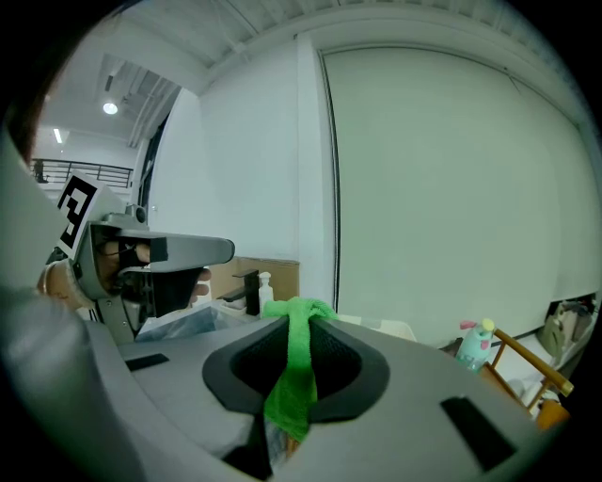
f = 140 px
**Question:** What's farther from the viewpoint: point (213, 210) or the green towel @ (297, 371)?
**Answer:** Point (213, 210).

